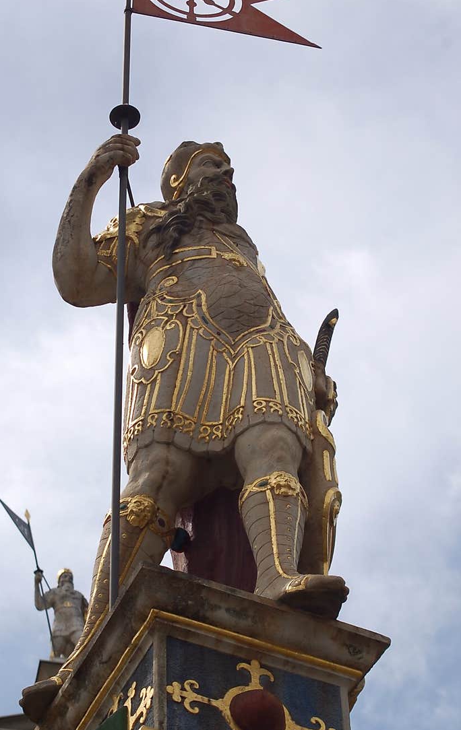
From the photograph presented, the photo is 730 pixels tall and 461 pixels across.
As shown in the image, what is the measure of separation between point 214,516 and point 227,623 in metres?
1.56

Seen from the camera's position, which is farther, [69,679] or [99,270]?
[99,270]

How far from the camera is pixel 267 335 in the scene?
915 cm

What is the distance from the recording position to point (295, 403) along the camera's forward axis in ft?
29.1

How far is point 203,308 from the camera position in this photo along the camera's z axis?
9254 mm

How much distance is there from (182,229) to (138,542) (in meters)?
2.29

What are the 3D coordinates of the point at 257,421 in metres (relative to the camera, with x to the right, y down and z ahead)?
(0.14, 0.30, 8.64)

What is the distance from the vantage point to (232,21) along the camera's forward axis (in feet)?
38.0

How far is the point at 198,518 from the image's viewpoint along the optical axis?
9.12 m

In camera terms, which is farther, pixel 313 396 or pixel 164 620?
pixel 313 396

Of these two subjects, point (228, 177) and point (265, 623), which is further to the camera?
point (228, 177)

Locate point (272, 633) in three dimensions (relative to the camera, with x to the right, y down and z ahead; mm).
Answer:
(195, 1244, 7584)

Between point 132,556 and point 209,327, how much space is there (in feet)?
4.79

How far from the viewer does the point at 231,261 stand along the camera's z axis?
31.9 feet

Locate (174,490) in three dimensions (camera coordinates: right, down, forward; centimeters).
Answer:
(-30, 66, 864)

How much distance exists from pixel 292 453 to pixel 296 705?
1.54 meters

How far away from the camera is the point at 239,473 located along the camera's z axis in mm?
8782

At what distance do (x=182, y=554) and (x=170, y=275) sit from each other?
1.67m

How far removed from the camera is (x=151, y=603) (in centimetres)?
745

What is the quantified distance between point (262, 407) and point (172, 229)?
5.46 ft

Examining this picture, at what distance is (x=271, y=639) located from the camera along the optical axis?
299 inches
